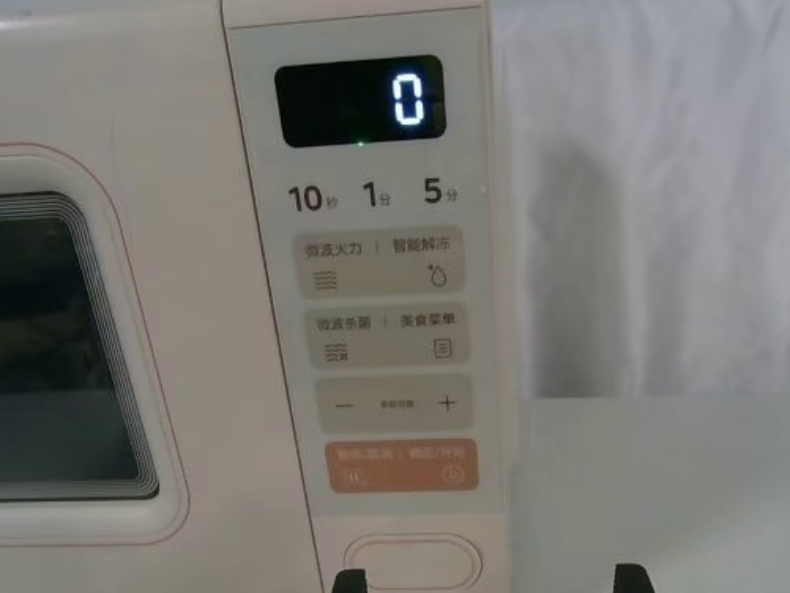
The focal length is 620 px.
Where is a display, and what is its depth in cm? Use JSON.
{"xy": [358, 103], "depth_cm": 19.4}
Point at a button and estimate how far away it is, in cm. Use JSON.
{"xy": [424, 560], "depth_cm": 25.9}
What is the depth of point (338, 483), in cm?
24.7
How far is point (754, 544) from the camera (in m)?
0.323
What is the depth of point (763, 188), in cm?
50.8
